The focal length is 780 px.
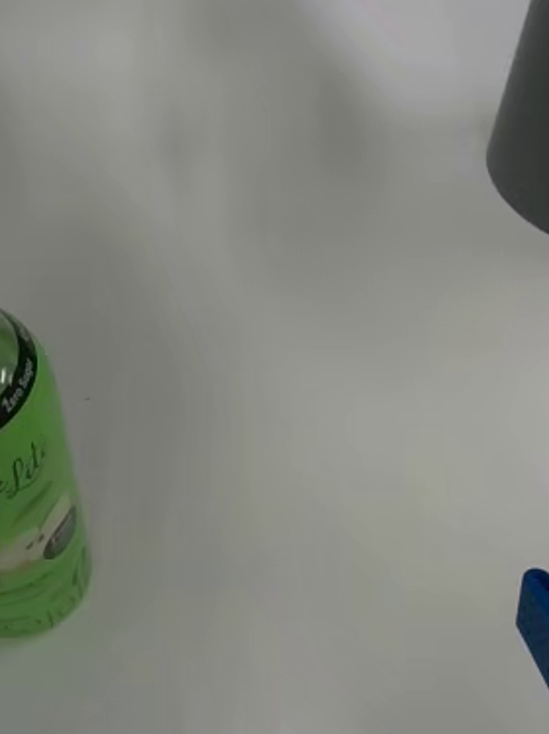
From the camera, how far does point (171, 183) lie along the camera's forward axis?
1.710ft

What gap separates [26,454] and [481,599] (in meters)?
0.24

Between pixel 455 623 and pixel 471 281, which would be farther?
pixel 471 281

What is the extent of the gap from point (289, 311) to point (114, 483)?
15.3 cm

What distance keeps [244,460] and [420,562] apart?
4.00 inches

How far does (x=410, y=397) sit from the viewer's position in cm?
44.0

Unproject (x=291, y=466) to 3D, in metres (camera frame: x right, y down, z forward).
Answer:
(0.008, 0.052, 0.404)

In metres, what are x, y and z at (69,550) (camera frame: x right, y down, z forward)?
(-0.081, 0.072, 0.300)

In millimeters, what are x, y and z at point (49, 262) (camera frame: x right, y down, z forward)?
(-136, -64, 464)

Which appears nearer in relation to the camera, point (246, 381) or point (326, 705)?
point (326, 705)

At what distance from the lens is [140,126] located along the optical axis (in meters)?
0.55

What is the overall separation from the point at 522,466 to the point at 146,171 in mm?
307

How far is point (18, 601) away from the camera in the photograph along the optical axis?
0.973 ft

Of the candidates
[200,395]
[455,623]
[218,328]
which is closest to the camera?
[455,623]

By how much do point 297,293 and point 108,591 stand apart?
21.5 cm

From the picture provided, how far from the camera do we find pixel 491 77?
0.64 metres

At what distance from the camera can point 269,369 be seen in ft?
1.44

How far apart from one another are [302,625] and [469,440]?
14.2 centimetres

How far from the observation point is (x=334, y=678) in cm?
34.2

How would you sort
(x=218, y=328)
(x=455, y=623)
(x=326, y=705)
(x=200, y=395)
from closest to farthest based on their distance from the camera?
1. (x=326, y=705)
2. (x=455, y=623)
3. (x=200, y=395)
4. (x=218, y=328)

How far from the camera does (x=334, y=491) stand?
398 mm

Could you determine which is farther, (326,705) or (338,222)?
(338,222)

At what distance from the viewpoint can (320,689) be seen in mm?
338
